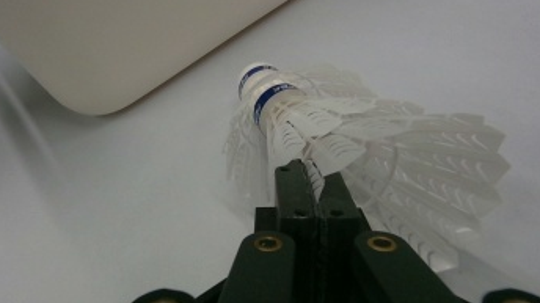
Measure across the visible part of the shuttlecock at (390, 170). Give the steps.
Actual size ≈ 12.0 cm
Edge pixels: (234, 118), (493, 205)
Size in pixels = √((493 − 234)² + (205 − 118)²) = 273 px
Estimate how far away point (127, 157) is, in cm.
18.6
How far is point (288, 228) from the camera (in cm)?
7.9
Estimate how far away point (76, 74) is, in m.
0.18
